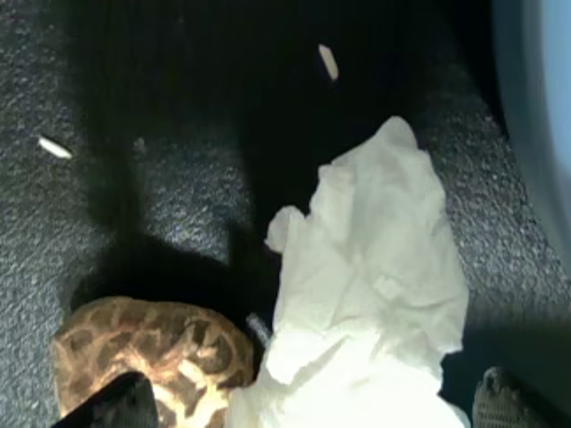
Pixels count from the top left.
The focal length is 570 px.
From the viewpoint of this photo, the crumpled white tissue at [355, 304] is 9.2 cm away.
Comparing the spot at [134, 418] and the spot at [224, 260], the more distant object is the spot at [224, 260].
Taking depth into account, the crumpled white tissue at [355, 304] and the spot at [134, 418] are 3.9 cm apart.
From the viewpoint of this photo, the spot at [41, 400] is 13.0 cm away.
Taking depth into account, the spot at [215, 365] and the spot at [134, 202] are 3.7 cm apart.
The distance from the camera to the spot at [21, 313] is 12.4 cm.
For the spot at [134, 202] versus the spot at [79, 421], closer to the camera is the spot at [79, 421].
